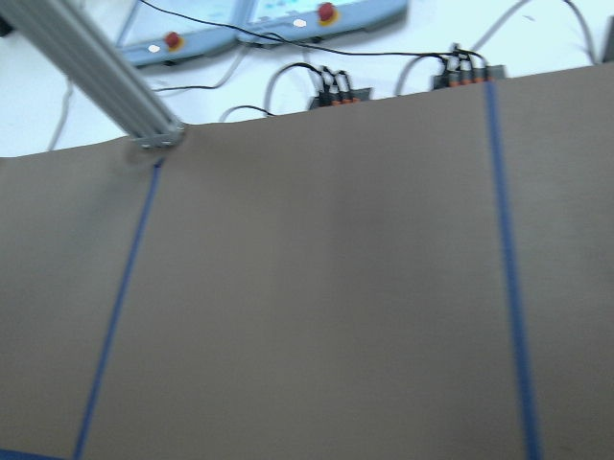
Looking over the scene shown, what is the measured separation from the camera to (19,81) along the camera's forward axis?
3.399ft

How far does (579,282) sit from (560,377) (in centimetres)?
7.6

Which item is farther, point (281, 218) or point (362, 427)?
point (281, 218)

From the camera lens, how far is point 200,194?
0.525m

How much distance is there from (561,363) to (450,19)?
0.540 metres

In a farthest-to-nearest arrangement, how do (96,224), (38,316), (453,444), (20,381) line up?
(96,224) > (38,316) > (20,381) > (453,444)

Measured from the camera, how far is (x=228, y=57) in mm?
812

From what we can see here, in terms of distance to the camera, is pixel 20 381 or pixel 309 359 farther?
pixel 20 381

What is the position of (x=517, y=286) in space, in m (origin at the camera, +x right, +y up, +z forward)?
(0.170, -0.047, 0.359)

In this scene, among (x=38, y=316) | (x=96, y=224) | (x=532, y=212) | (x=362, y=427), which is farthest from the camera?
(x=96, y=224)

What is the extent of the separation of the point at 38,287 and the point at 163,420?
261 mm

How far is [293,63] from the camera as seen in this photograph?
720mm

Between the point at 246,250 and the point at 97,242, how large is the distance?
0.209 metres

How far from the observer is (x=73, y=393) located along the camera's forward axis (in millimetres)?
451

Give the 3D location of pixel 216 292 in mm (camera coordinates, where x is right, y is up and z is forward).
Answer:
(-93, -65, 452)

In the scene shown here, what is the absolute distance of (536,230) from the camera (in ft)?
1.231

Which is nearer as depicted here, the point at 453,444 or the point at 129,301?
the point at 453,444

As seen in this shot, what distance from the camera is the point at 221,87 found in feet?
2.560

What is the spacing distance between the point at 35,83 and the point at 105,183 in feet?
1.994

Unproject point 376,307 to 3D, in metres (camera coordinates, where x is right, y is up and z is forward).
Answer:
(0.060, -0.069, 0.389)

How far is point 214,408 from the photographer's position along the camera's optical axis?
0.394 m

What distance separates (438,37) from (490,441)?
558mm

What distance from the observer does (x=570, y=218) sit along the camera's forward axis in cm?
37.0
